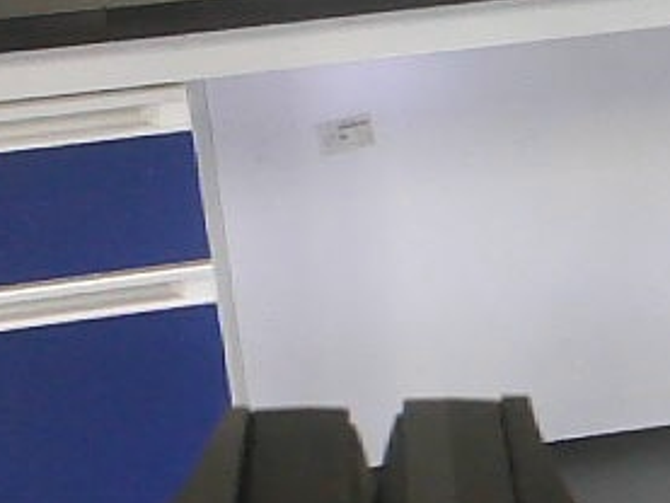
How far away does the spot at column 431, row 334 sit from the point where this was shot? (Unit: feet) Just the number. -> 5
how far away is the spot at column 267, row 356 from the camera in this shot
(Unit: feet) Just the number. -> 5
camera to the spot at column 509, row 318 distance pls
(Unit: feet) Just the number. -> 5
